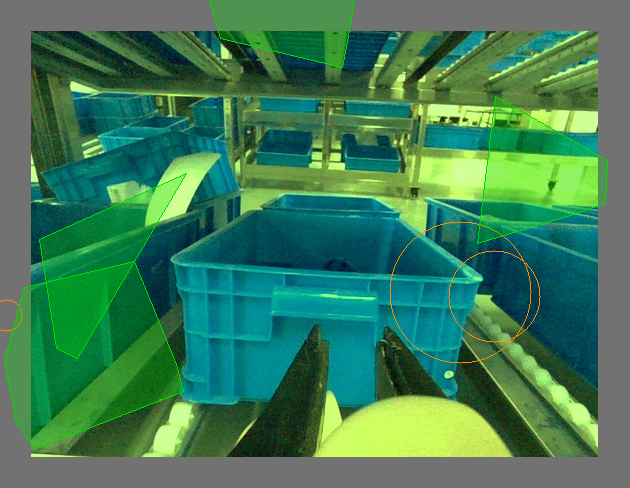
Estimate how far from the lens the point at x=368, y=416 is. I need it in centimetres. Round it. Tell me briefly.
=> The depth at the point at x=368, y=416 is 6cm.
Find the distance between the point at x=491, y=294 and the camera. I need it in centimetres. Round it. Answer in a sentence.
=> In camera coordinates, the point at x=491, y=294 has a depth of 76cm.
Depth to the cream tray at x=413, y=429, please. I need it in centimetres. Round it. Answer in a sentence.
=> From the viewpoint of this photo, the cream tray at x=413, y=429 is 6cm away.
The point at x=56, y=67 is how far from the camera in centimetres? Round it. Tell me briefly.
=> The point at x=56, y=67 sits 83cm from the camera.
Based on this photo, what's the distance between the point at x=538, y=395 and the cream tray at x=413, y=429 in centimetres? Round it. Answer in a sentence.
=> Going straight from the point at x=538, y=395 to the cream tray at x=413, y=429 covers 46cm.
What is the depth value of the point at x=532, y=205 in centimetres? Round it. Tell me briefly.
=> The point at x=532, y=205 lies at roughly 101cm from the camera.
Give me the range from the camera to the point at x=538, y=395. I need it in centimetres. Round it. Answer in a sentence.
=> The range from the camera to the point at x=538, y=395 is 42cm.
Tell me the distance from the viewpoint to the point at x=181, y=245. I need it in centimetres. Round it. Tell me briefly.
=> The point at x=181, y=245 appears at a camera distance of 63cm.
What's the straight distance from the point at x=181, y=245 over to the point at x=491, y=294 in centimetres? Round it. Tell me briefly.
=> The point at x=181, y=245 and the point at x=491, y=294 are 64cm apart.
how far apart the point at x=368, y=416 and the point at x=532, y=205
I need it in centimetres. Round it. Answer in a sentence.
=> The estimated distance from the point at x=532, y=205 to the point at x=368, y=416 is 113cm.
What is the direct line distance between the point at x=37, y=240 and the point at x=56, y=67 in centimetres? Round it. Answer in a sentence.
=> distance from the point at x=37, y=240 to the point at x=56, y=67 is roughly 45cm
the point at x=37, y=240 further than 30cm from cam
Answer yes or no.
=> Yes.
